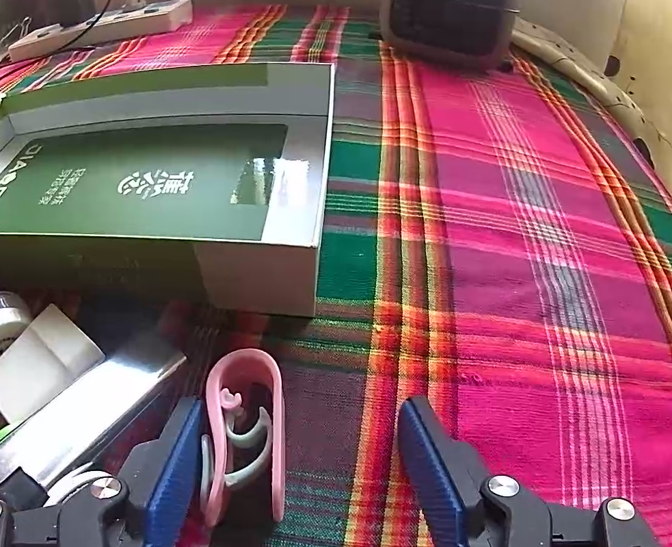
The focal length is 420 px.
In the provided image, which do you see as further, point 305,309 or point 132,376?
point 305,309

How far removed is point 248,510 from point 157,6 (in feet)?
1.744

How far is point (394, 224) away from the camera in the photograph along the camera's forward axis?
183 mm

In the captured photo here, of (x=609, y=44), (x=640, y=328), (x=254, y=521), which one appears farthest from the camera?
(x=609, y=44)

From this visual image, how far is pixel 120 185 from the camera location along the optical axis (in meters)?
0.194

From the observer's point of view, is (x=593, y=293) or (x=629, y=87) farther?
(x=629, y=87)

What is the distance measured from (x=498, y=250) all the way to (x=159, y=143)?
18.9 centimetres

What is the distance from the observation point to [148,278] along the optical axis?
14.0cm

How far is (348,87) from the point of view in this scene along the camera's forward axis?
0.283 meters

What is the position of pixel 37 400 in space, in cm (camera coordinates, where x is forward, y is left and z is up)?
(9.9, 8.9, -3.7)

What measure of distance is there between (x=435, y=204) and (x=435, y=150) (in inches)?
2.06

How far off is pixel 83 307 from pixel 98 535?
4.44 inches

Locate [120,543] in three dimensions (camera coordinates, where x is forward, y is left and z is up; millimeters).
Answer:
(58, 38, -49)

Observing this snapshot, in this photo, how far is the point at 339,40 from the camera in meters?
0.365

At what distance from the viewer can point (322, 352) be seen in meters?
0.139

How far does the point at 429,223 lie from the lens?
18.6cm

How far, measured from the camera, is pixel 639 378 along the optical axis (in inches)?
5.39

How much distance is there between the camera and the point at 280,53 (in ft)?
1.075

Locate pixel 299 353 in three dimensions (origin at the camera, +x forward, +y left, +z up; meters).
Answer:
(0.139, 0.012, -0.027)

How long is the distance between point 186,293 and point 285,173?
85 millimetres

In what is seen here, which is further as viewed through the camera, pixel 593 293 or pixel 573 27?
pixel 573 27

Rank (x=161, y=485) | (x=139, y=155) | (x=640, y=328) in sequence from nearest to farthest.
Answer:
(x=161, y=485) → (x=640, y=328) → (x=139, y=155)

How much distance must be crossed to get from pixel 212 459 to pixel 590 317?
0.513ft
